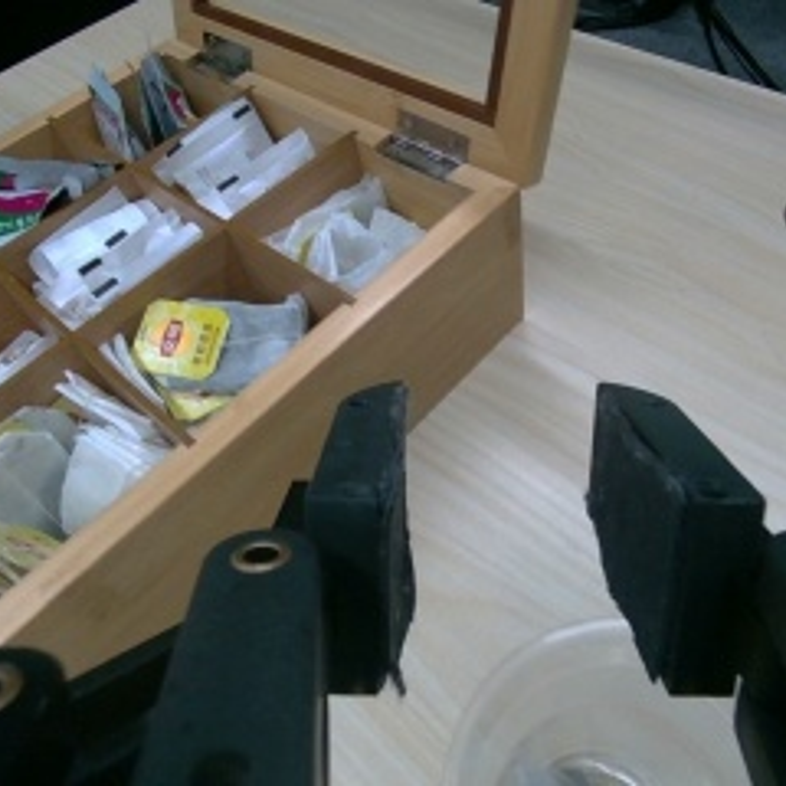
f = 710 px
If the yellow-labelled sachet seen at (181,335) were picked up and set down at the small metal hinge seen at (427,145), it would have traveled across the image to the right.
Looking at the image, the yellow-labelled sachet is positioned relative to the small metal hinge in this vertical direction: down.
